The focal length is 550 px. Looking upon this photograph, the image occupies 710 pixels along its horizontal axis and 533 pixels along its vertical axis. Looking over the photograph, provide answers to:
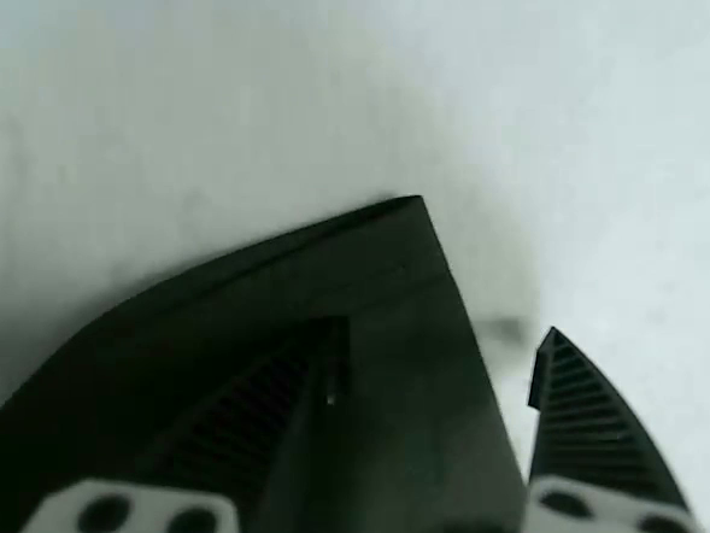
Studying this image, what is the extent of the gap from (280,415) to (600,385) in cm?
6.1

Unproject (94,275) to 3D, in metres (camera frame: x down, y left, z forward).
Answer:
(0.002, 0.065, 0.138)

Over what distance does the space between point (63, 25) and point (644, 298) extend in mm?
156

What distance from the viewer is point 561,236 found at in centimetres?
13.8

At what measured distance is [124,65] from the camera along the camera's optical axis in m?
0.129

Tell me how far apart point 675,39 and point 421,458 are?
0.396 ft

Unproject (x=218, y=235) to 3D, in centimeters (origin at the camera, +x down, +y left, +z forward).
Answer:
(-0.8, 3.4, 13.7)

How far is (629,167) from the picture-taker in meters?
0.136

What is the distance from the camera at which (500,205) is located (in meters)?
0.137

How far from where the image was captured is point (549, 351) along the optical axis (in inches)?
4.62

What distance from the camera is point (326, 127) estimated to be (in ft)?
0.437

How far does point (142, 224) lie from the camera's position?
13.6cm

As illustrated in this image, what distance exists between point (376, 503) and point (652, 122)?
11.7cm

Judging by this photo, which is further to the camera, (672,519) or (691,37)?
(691,37)

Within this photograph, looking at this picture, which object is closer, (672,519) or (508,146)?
(672,519)

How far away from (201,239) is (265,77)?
0.043 metres

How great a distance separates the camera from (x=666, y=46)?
132 millimetres

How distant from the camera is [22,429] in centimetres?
13.3

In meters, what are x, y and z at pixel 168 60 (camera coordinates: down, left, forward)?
(-0.049, 0.044, 0.129)

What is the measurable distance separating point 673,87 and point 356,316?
96mm
